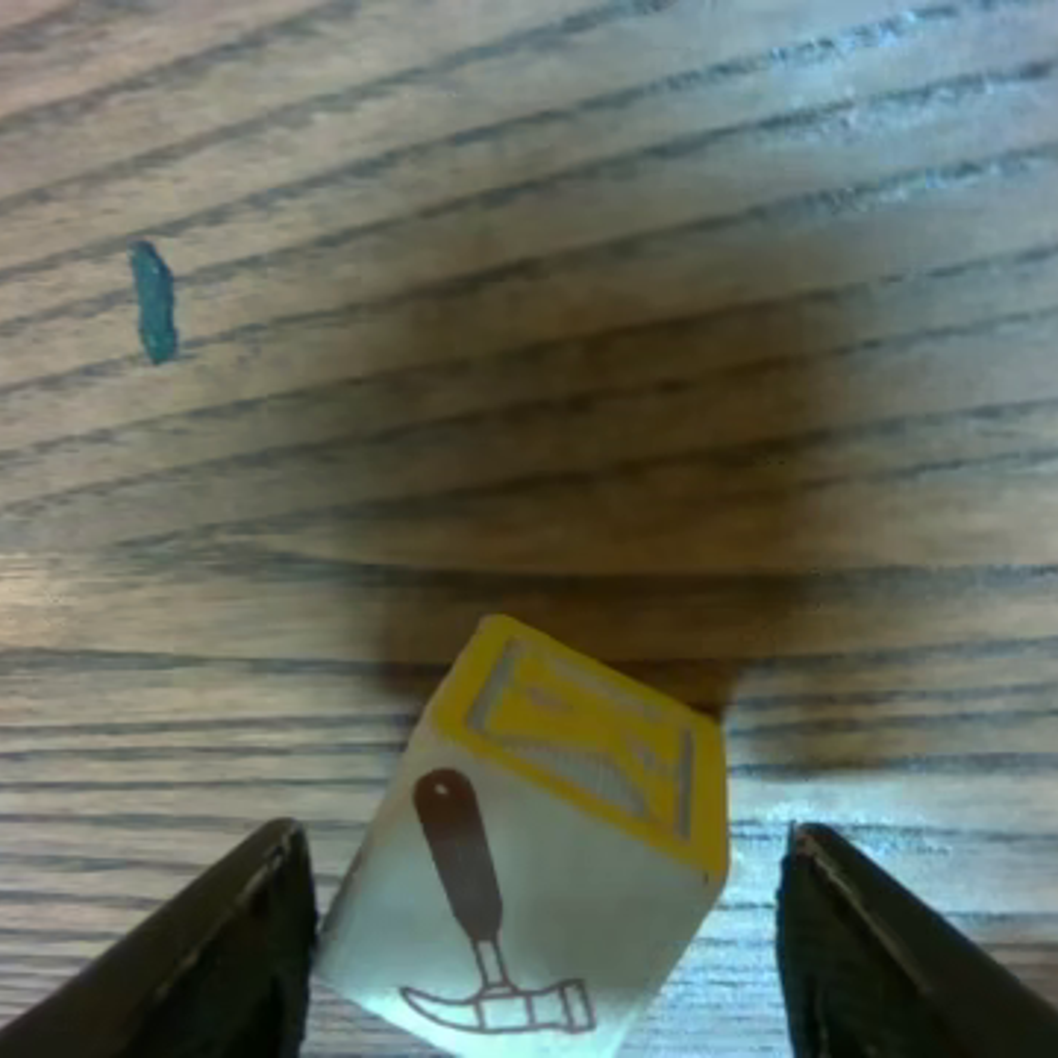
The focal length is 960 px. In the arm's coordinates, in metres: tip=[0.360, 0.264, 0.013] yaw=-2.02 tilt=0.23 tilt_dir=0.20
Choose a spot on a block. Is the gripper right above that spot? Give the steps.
Block: pixel (533, 883)
Where the gripper would land: (539, 875)
Offset right in the image ~ 0.001 m
Offset up in the image ~ 0.007 m
Image right, in the arm's axes = (cos(yaw), sin(yaw)) = (cos(-2.02), sin(-2.02)) = (-0.434, -0.901)
Image up, in the arm's axes = (-sin(yaw), cos(yaw)) = (0.901, -0.434)
Move = offset right * image right + offset up * image up = 0.001 * (-0.434, -0.901) + 0.007 * (0.901, -0.434) = (0.006, -0.004) m
Target = tip + move = (0.360, 0.264) + (0.006, -0.004) = (0.366, 0.260) m
Length of the move = sqrt(0.006**2 + (-0.004)**2) = 0.007 m
Lined up (within 0.02 m)? 0.007 < 0.02, so yes
